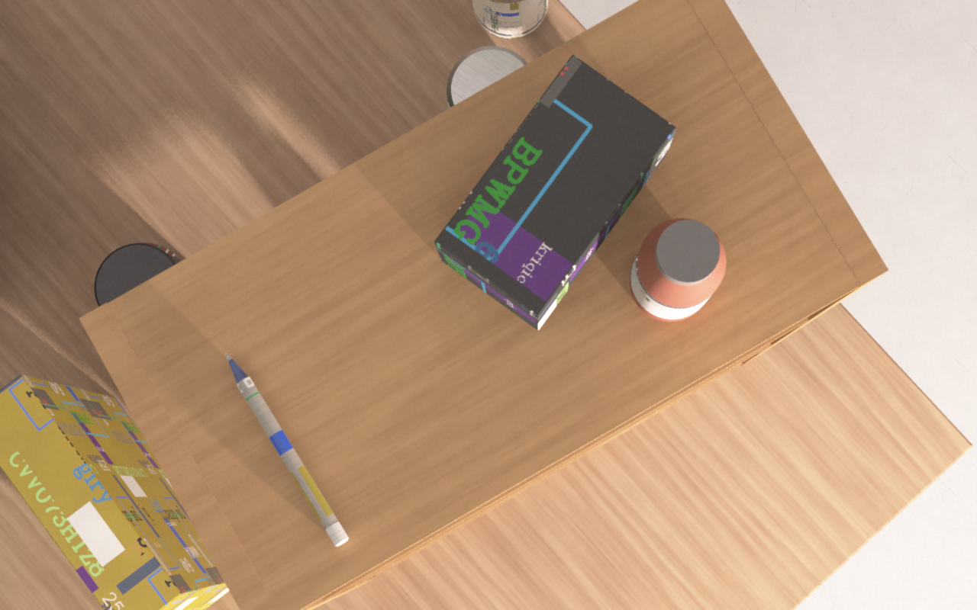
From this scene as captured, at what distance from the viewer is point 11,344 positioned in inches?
62.30

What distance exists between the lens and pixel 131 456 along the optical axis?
1451 mm

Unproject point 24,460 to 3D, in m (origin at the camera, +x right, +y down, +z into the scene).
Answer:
(-0.324, 0.109, 1.277)

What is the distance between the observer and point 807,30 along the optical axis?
231.4 cm

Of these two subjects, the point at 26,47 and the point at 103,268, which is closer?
the point at 103,268

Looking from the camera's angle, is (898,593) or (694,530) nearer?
(694,530)

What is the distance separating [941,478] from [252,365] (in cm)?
144.7

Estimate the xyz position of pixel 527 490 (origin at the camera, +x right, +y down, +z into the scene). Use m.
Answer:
(0.033, 0.158, 1.557)

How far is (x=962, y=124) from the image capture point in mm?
2296

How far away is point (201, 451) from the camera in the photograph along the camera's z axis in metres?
0.985

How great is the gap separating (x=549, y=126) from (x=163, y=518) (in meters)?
0.602

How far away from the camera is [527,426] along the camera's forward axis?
98.1 centimetres

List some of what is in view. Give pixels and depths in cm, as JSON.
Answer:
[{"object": "bottle", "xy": [677, 269], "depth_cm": 86.5}, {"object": "pen", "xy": [288, 454], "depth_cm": 97.5}]

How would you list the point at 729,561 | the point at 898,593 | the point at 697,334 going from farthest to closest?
the point at 898,593 > the point at 729,561 > the point at 697,334

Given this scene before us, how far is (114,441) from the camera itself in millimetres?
1432

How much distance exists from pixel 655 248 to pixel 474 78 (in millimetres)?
626

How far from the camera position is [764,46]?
2313 mm

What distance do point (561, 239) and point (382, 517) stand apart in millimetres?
184
